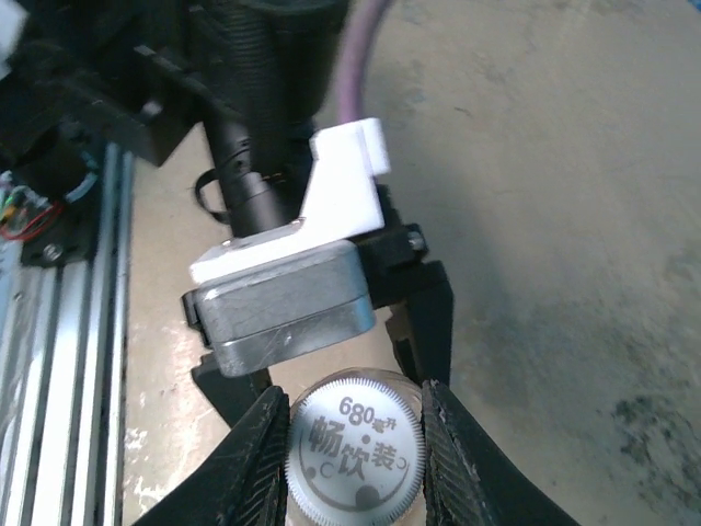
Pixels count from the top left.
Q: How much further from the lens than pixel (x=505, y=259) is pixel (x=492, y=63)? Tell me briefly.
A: Something like 123 millimetres.
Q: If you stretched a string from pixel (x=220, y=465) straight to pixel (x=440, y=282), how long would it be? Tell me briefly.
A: Approximately 123 millimetres.
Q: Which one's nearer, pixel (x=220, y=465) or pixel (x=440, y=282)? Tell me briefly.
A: Should be pixel (x=220, y=465).
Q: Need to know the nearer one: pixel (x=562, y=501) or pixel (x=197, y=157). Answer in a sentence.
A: That would be pixel (x=562, y=501).
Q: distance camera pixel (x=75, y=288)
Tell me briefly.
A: Roughly 404 millimetres from the viewpoint.
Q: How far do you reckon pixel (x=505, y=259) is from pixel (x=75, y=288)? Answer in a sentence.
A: I get 404 millimetres.
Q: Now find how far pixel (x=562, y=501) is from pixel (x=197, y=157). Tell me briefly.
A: Estimated: 458 millimetres.
